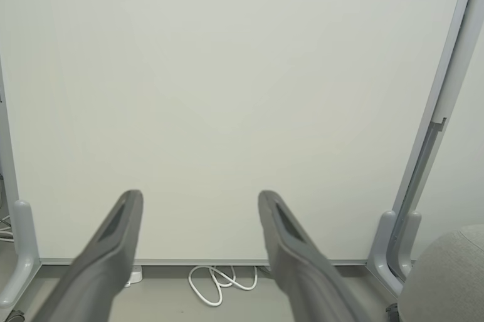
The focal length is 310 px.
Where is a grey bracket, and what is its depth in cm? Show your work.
Location: (27, 264)
Edge pixels: (7, 317), (31, 213)
Apparent span = √((31 - 7)² + (317 - 213)²) = 107 px
Actual span ≈ 23.7 cm
Distance from the camera = focal length × actual span / apparent span = 310 × 23.7 / 107 = 68.7 cm
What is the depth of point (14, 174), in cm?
70.8
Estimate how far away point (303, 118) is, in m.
0.72
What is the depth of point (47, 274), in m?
0.85
